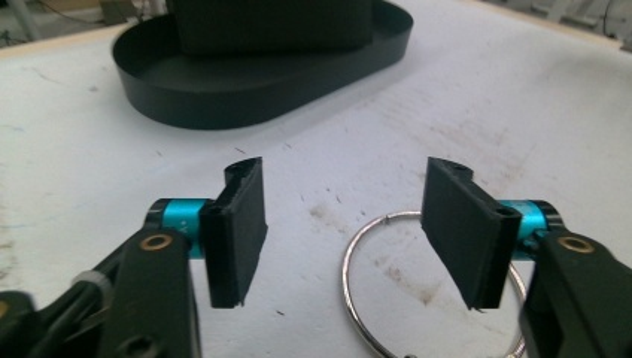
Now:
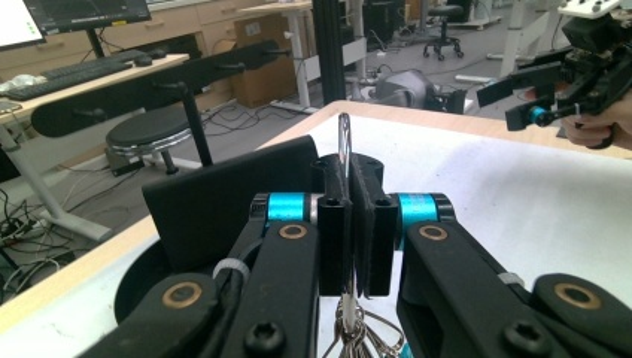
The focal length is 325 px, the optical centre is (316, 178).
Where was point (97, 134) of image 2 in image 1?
out of view
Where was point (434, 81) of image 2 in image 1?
hidden
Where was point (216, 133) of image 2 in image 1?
hidden
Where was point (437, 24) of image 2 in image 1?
out of view
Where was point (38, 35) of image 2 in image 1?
out of view
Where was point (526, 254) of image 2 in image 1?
[578, 120]
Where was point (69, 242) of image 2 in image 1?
hidden
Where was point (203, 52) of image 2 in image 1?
out of view
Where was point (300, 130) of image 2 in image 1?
out of view
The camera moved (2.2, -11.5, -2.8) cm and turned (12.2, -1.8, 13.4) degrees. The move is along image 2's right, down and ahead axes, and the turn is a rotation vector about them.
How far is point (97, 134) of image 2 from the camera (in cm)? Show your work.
Same point in image 1: out of view, so can't triangulate
Estimated depth ≈ 163.9 cm
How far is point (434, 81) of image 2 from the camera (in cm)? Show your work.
Same point in image 1: hidden, so can't triangulate
Estimated depth ≈ 263.6 cm
